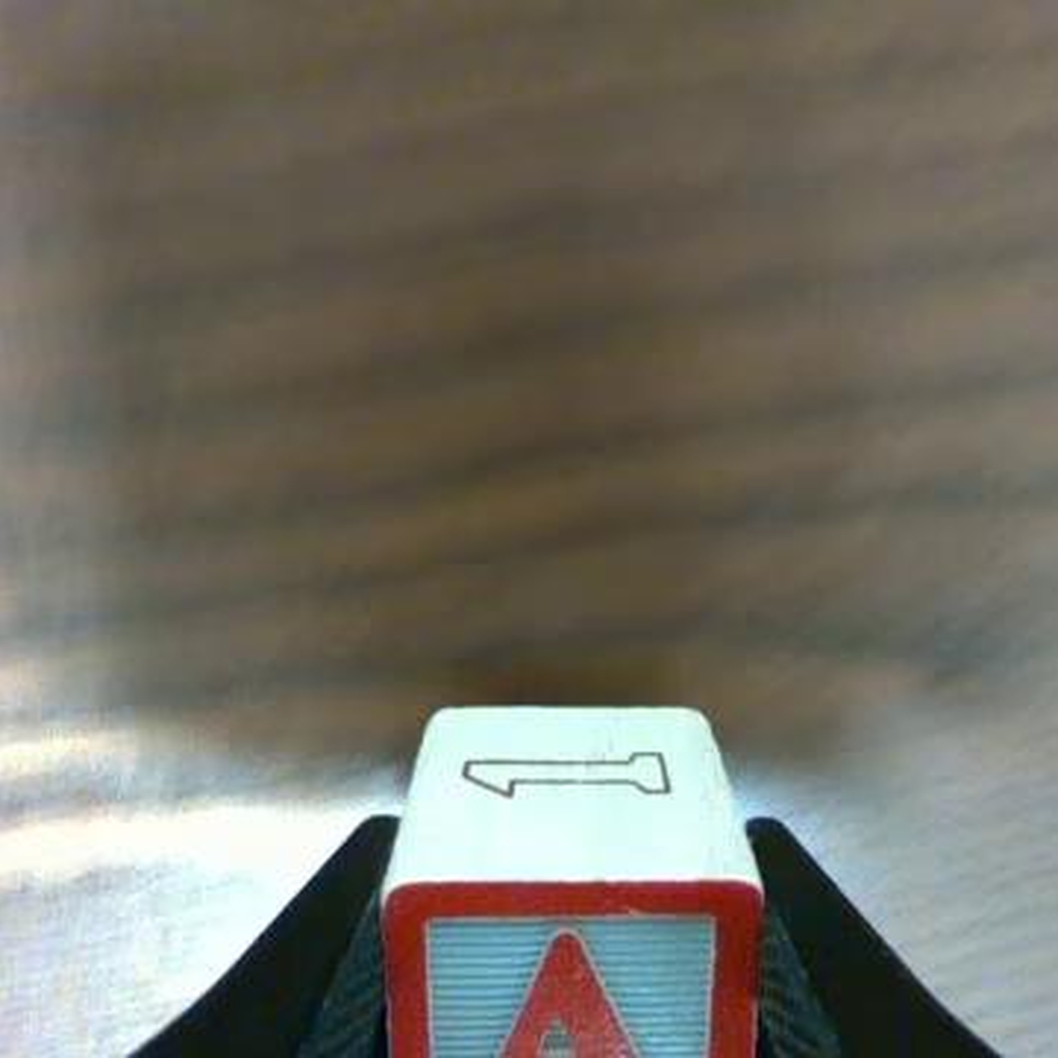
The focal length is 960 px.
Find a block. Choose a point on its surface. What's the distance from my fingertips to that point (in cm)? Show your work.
Where the fingertips would meet: pixel (556, 869), depth ≈ 9.5 cm
Block: pixel (574, 880), depth ≈ 7.3 cm
Ahead = object depth − fingertip depth = 7.3 − 9.5 = -2.2 cm
Right of the fingertips ≈ 0.2 cm
Down from the fingertips ≈ -0.7 cm
Distance = √(ahead² + right² + down²) = √((-2.2)² + 0.2² + (-0.7)²) = 2.3 cm
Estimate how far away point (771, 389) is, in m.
0.102
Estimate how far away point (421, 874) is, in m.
0.074
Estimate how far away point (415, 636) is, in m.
0.107
